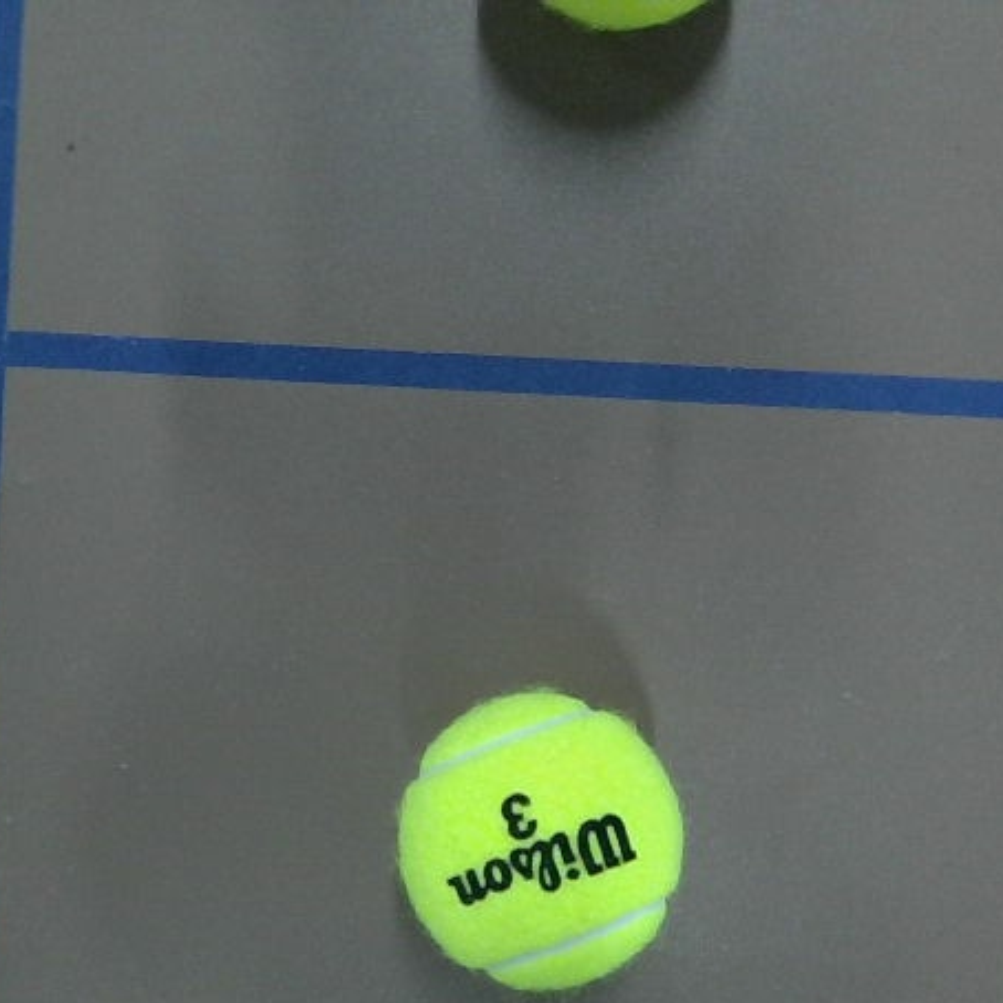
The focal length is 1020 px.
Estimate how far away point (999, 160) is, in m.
0.26
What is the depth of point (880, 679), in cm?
26.9
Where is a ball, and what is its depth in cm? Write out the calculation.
Pixel: (542, 816)
Edge pixels: (406, 789), (670, 892)
Apparent size = √((670 - 406)² + (892 - 789)²) = 283 px
True size ≈ 6.1 cm
Distance from the camera = focal length × true size / apparent size = 1020 × 6.1 / 283 = 22.0 cm
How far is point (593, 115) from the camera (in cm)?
26.6
